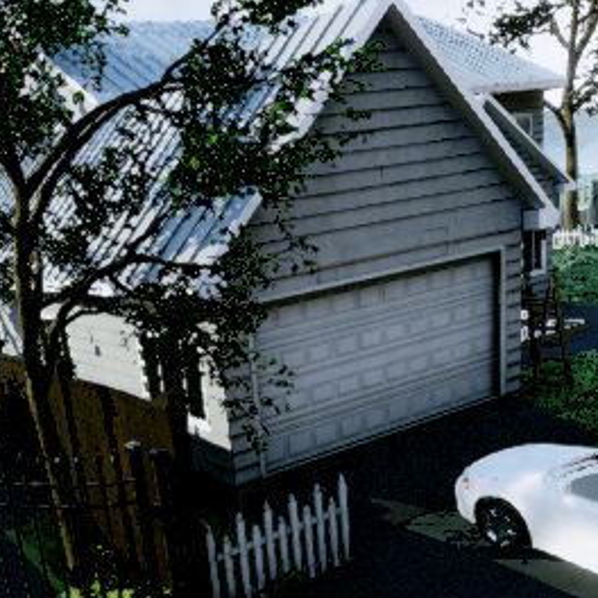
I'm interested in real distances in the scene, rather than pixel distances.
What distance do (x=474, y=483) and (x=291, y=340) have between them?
10.2 feet

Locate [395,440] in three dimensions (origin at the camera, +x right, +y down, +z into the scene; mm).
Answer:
(1407, 2216, 11478)

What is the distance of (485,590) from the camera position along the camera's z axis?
814 cm

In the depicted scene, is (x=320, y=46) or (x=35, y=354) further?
(x=320, y=46)

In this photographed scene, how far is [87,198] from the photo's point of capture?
9550mm

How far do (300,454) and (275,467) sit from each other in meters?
0.48

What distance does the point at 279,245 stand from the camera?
10.3m

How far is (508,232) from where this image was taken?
1320 cm

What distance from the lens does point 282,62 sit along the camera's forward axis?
1179cm

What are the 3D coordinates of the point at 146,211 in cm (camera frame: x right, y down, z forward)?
(-247, -135, 1168)

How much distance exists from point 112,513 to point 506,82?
772 inches

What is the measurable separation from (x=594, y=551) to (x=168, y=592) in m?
4.55

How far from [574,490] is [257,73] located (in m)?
7.38

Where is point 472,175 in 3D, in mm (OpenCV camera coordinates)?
(2486, -1753, 12568)

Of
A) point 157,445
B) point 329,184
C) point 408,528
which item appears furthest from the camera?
point 329,184

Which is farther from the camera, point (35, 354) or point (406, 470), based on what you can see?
point (406, 470)

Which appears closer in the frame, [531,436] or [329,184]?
[329,184]

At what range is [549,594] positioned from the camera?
8.05m

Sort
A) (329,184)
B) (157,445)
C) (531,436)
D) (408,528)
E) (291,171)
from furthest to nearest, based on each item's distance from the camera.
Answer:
(531,436)
(329,184)
(408,528)
(157,445)
(291,171)

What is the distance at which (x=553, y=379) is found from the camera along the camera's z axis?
1567 cm

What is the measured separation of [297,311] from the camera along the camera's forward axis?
10.7m

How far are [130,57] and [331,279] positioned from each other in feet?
39.9

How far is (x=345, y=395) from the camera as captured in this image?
37.2 ft
